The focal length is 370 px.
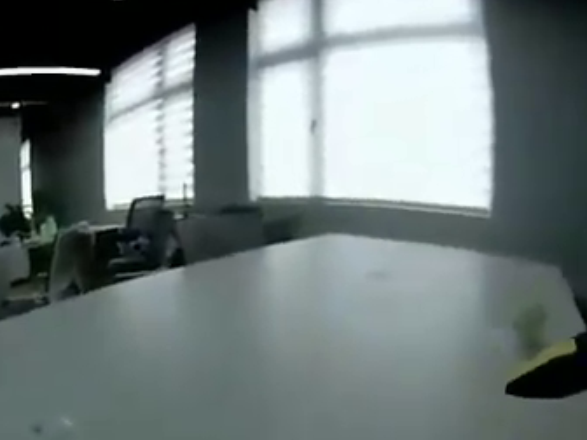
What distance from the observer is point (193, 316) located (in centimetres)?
68.6

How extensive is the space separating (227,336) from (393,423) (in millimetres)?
334

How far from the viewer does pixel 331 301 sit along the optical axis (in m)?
0.734

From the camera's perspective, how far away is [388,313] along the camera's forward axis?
654 mm

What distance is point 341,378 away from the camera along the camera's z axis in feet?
1.439

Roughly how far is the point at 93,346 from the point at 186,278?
42.0 cm

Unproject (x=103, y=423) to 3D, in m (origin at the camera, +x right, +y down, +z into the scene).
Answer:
(-0.238, 0.228, 0.355)

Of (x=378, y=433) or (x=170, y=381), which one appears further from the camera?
(x=170, y=381)

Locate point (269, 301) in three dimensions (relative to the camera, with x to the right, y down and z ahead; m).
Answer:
(-0.050, 0.167, 0.754)

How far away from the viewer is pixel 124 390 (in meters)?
0.429

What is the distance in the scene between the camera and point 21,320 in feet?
2.435

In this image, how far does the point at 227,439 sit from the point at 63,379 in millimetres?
319

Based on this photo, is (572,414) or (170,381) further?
(170,381)

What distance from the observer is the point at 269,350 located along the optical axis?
0.529 metres

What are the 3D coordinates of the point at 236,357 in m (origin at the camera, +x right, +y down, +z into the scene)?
(-0.086, 0.197, 0.513)

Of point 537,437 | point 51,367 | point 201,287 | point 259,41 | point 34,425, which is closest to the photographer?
point 537,437

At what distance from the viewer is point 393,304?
693 mm

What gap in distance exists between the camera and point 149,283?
0.963 meters

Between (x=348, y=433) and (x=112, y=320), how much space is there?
0.575m

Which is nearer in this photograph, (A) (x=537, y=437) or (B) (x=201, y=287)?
(A) (x=537, y=437)

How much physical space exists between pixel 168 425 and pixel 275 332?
269 mm

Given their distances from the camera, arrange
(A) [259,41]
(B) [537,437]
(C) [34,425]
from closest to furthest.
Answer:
(B) [537,437], (C) [34,425], (A) [259,41]

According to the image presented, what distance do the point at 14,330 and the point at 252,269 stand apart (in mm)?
662
